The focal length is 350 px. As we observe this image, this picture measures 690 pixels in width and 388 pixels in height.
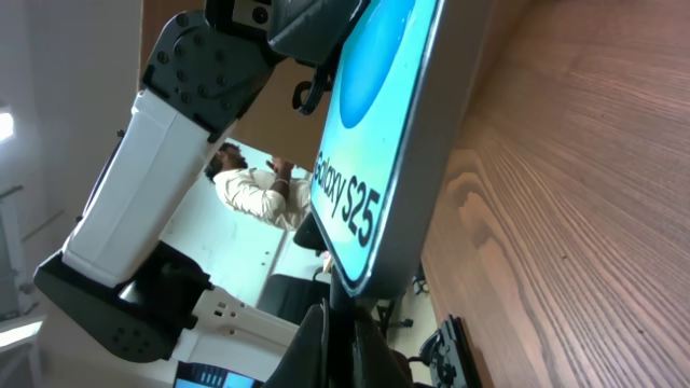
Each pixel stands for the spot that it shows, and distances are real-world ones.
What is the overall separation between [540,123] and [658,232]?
24.8 cm

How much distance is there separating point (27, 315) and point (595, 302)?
402.3 cm

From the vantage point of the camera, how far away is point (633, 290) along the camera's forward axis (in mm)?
301

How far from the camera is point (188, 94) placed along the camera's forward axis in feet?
0.720

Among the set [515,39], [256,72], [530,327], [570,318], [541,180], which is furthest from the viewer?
[515,39]

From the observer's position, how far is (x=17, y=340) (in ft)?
9.267

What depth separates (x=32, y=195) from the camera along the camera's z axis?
268.6 cm

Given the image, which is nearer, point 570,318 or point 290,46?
point 290,46

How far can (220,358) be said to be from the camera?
349 mm

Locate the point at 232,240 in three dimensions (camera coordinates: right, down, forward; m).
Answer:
(-0.983, 0.432, 3.138)

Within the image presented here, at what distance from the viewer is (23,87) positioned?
7.794ft

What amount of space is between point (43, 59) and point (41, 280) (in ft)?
9.680

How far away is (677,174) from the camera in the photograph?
300 mm

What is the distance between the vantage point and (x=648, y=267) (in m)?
0.296

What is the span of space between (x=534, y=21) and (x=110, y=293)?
0.752m

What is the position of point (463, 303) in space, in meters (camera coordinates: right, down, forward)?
(0.187, 0.171, 0.537)

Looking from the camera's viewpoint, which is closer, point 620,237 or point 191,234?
point 620,237

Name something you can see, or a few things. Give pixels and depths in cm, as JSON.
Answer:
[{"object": "phone", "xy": [376, 140], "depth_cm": 5.6}]
